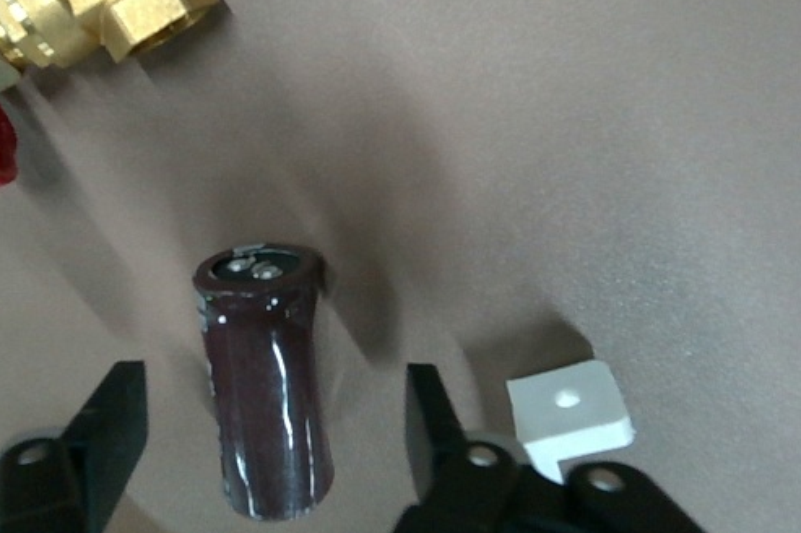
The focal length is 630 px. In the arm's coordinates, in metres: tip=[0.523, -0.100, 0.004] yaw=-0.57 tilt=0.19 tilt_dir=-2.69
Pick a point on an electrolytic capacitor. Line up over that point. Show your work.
Electrolytic capacitor: at (262, 403)
Spot straight below the gripper: (274, 412)
Offset right in the picture ≈ 0.001 m
Offset up in the picture ≈ 0.017 m
Picture right, in the arm's axes = (cos(yaw), sin(yaw)) = (cos(-0.57), sin(-0.57)) = (0.842, -0.540)
Picture up, in the arm's axes = (-sin(yaw), cos(yaw)) = (0.540, 0.842)
Move = offset right × picture right + offset up × picture up = 0.001 × (0.842, -0.540) + 0.017 × (0.540, 0.842) = (0.010, 0.014) m
New position = tip + move = (0.523, -0.100) + (0.010, 0.014) = (0.533, -0.086) m
Length of the move = √(0.010² + 0.014²) = 0.017 m
Lined up before moving (within 0.02 m)? 0.017 < 0.02, so yes
